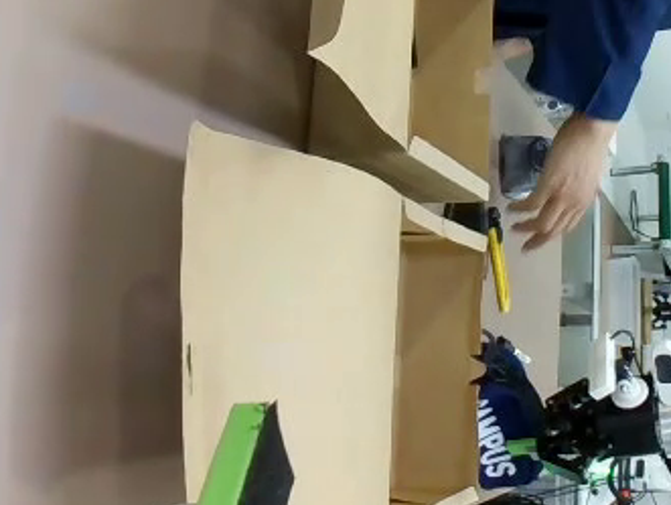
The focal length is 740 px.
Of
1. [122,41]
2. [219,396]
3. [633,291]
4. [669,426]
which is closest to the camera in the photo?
[219,396]

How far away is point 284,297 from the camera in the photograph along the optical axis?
39.3 centimetres

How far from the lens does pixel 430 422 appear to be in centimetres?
65.2

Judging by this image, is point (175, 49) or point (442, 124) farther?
point (442, 124)

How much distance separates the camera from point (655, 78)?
11.210 ft

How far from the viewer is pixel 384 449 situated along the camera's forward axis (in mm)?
473

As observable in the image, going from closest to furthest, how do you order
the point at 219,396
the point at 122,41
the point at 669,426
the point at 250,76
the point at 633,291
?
the point at 219,396 < the point at 122,41 < the point at 250,76 < the point at 669,426 < the point at 633,291

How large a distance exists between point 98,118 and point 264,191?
0.102m

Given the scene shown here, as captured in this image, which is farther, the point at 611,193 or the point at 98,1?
the point at 611,193

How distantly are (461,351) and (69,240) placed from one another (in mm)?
399

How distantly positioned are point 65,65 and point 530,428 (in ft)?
2.118

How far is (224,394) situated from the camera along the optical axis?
346 millimetres

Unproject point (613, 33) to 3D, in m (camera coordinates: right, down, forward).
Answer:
(0.279, -0.224, 0.688)

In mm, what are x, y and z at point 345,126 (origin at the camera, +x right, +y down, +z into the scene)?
(6, -93, 541)

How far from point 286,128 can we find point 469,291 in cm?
24.1

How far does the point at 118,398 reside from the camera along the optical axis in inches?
15.52

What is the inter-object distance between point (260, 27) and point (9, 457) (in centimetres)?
33.2

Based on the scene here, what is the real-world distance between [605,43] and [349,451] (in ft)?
1.639

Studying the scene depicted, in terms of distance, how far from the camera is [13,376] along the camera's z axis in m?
0.335

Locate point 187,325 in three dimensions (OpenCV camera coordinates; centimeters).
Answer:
(-6.8, 3.3, 33.1)

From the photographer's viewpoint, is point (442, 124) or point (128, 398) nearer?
point (128, 398)

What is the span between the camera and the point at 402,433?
0.660 m

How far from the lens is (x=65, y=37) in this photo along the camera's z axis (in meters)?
0.363
